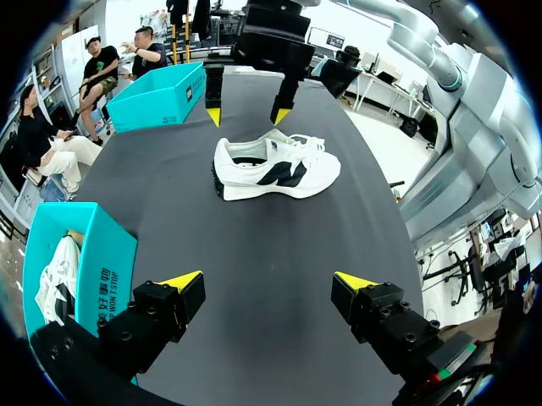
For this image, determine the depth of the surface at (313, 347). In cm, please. 23.2cm
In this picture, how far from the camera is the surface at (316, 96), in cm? 74.3cm
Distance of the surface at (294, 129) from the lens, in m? 0.533m
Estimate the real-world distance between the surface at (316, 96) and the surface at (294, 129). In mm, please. 395mm
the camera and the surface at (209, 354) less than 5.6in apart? No
